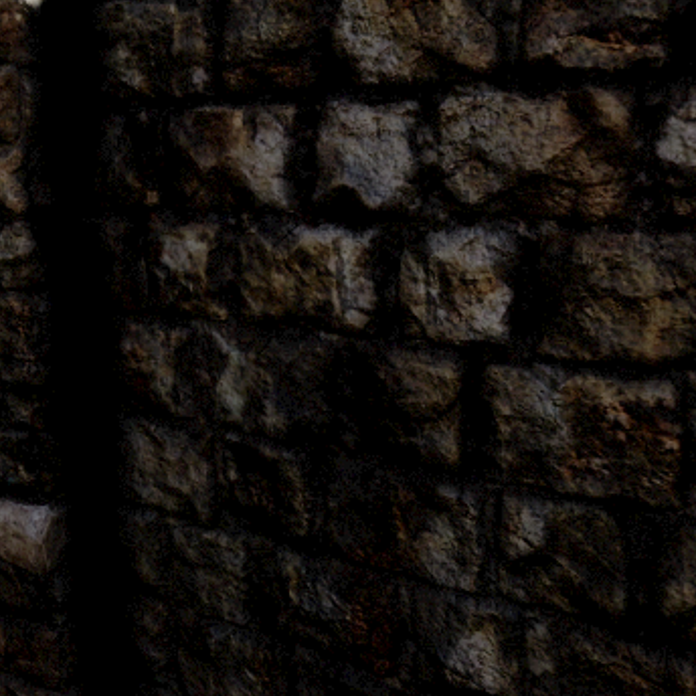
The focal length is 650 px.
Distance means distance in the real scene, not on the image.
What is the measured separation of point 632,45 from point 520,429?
52.2 inches

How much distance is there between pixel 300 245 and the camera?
2.54 m

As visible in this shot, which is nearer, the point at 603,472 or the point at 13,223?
the point at 603,472

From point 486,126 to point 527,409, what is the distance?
3.27 ft

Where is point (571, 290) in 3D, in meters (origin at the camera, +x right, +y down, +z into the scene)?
(0.73, -0.21, 2.30)

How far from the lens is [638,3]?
200cm

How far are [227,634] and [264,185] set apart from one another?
2085 millimetres

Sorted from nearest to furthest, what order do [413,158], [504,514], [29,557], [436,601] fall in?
1. [413,158]
2. [504,514]
3. [436,601]
4. [29,557]

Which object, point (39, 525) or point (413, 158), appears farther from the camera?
point (39, 525)

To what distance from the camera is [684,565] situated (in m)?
2.47

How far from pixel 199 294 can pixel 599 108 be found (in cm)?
167

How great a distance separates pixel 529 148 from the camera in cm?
220

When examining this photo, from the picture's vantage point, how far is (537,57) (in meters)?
2.12

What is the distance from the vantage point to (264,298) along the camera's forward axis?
266 cm

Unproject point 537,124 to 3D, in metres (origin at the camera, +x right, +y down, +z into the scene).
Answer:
(0.62, -0.75, 2.18)

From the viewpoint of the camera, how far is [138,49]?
2531mm

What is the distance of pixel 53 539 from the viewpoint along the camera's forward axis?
3065 mm

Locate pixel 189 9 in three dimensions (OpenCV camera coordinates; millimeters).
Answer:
(-647, -1399, 2418)

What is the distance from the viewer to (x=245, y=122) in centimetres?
247

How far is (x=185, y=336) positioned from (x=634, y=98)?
1.93 m

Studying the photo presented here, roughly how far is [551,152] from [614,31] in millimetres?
409

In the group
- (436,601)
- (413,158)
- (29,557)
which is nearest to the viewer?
(413,158)
